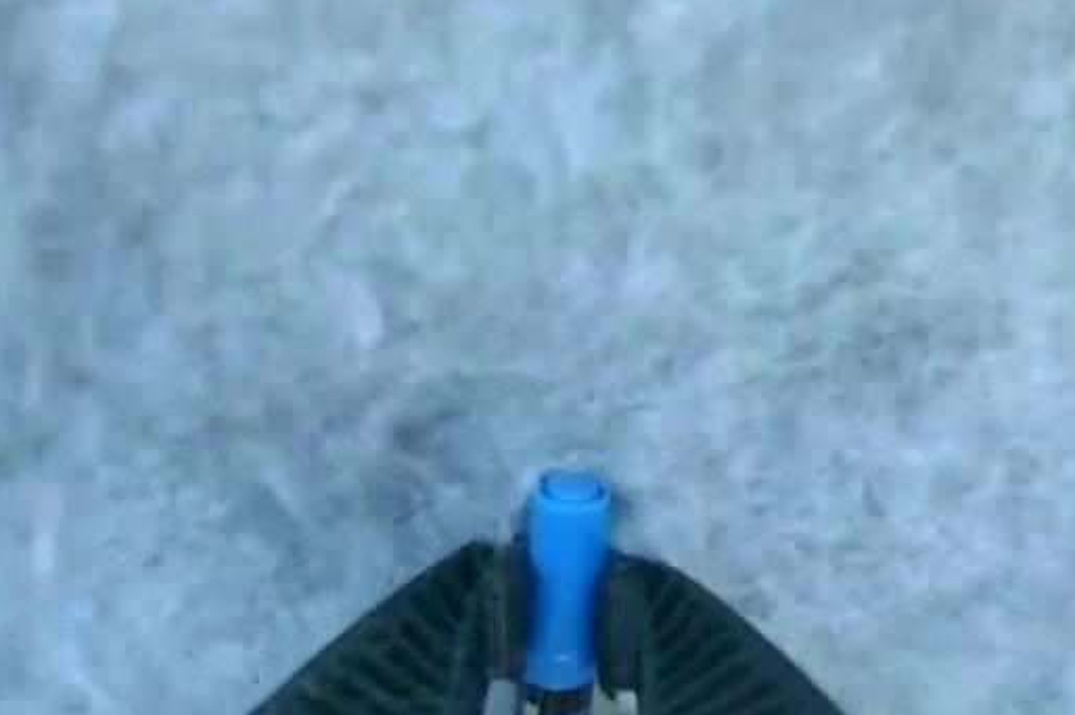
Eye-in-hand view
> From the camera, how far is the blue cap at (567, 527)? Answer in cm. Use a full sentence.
The blue cap at (567, 527) sits 11.4 centimetres from the camera.
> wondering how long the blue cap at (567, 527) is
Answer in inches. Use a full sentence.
The estimated length of the blue cap at (567, 527) is 1.1 inches.
